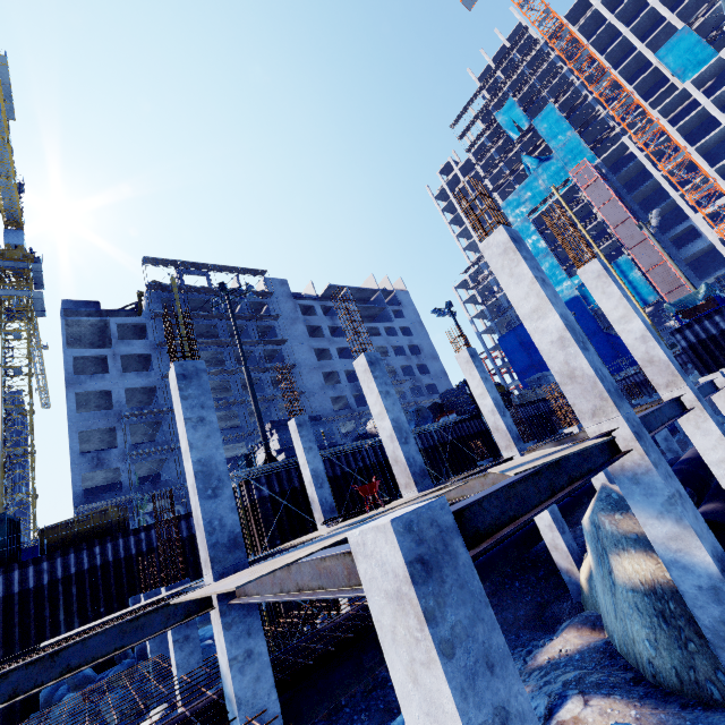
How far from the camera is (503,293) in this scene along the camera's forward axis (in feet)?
232

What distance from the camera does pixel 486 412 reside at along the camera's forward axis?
43.1ft

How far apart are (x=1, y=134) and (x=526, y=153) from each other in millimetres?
78815

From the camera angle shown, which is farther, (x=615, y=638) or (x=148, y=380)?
(x=148, y=380)

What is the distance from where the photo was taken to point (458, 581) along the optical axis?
8.47ft

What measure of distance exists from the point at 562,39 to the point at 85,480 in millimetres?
81388

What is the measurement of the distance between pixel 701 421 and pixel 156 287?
162 feet

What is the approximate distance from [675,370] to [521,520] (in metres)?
8.40

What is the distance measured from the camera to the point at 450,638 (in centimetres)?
234

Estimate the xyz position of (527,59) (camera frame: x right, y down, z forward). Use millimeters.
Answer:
(32936, -60553, 72438)

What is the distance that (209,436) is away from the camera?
23.1ft

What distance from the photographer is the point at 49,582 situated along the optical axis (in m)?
17.0

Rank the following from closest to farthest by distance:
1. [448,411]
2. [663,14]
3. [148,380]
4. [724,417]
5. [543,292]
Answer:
[543,292] < [448,411] < [724,417] < [148,380] < [663,14]

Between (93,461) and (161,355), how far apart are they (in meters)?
12.9

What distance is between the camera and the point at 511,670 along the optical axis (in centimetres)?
247

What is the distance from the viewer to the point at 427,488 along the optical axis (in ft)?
30.7

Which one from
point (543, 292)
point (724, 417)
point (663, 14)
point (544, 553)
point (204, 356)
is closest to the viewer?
point (543, 292)

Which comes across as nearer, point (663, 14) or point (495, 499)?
point (495, 499)

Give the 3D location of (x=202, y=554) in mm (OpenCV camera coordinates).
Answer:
(-2838, 3400, 6418)

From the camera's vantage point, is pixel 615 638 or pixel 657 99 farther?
pixel 657 99

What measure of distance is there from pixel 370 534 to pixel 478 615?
913mm

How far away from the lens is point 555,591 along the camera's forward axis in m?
12.4

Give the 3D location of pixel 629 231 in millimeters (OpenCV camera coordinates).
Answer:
(38223, -18746, 51938)
